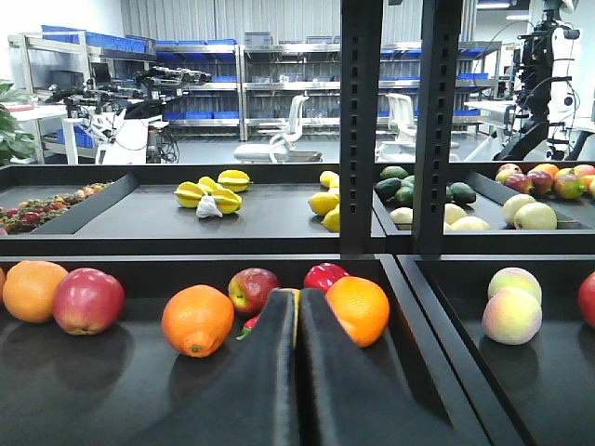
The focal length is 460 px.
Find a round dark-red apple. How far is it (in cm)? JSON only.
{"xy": [89, 295], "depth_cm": 64.1}
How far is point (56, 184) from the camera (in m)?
1.535
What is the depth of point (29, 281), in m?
0.681
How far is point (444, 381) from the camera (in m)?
0.461
